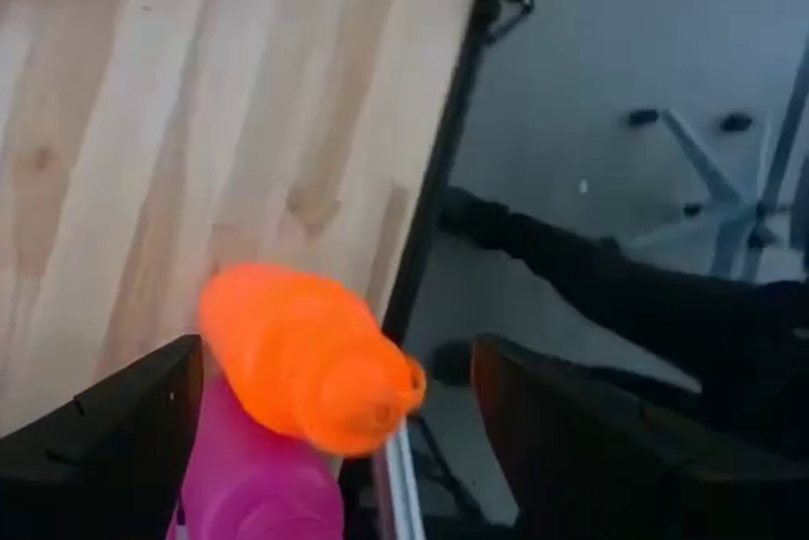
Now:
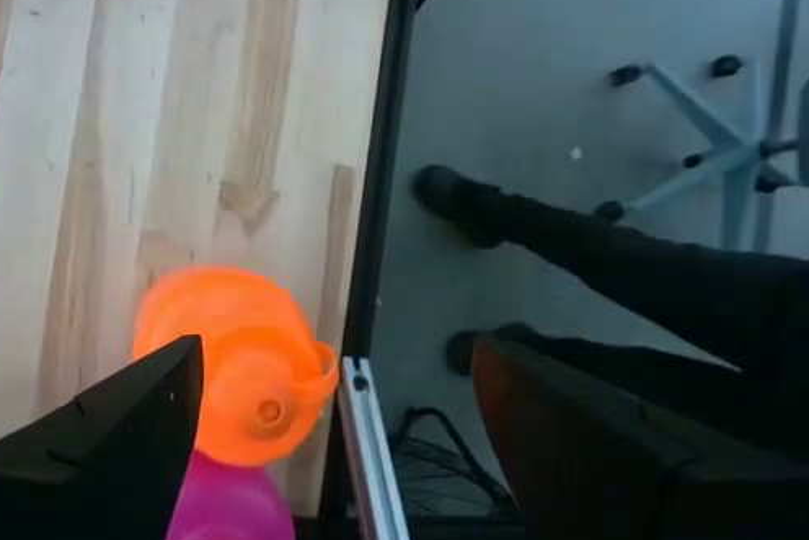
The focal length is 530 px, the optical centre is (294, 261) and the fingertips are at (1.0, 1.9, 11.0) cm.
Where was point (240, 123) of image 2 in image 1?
[316, 134]
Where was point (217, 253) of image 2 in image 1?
[279, 252]
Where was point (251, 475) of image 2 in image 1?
[311, 458]
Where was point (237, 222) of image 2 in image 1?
[300, 226]
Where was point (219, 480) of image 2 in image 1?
[282, 460]
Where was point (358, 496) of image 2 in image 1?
[378, 491]
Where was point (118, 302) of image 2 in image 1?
[185, 285]
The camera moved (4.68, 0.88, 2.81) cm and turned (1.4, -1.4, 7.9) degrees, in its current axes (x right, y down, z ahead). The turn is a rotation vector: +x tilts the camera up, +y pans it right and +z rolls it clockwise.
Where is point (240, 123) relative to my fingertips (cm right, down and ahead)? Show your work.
In image 1: (316, 134)
Lens distortion: small
Corrected for the turn = (316, 134) rotated by (-1.4, 1.4, -7.9) degrees = (312, 145)
Shift in x = 312 - 240 = 72 px
Pixels from centre = 312 - 294 = 18 px
Depth = (focal length * move right - pixels from centre * move ahead) / shift = (530 * 4.68 - 18 * 2.81) / 72 = (2480.4 - 50.58) / 72 = 2429.82 / 72 = 33.7 cm
Right of the camera = (x - centre x) * depth / focal length = (240 - 294) * 33.7 / 530 = -3.4 cm
Down from the camera = (y - centre y) * depth / focal length = (123 - 261) * 33.7 / 530 = -8.8 cm
Offset = (right, down, depth) - fingertips = (-3.4, -8.8, 33.7) - (1.0, 1.9, 11.0) = (-4.4, -10.7, 22.7) cm
Between the fingers? no
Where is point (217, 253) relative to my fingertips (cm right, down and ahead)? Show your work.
In image 1: (279, 252)
Lens distortion: small
Corrected for the turn = (279, 252) rotated by (-1.4, 1.4, -7.9) degrees = (292, 266)
Shift in x = 292 - 217 = 75 px
Pixels from centre = 292 - 294 = -2 px
Depth = (focal length * move right - pixels from centre * move ahead) / shift = (530 * 4.68 - (-2) * 2.81) / 75 = (2480.4 - (-5.62)) / 75 = 2486.02 / 75 = 33.1 cm
Right of the camera = (x - centre x) * depth / focal length = (217 - 294) * 33.1 / 530 = -4.8 cm
Down from the camera = (y - centre y) * depth / focal length = (253 - 261) * 33.1 / 530 = -0.5 cm
Offset = (right, down, depth) - fingertips = (-4.8, -0.5, 33.1) - (1.0, 1.9, 11.0) = (-5.8, -2.4, 22.1) cm
Between the fingers? no
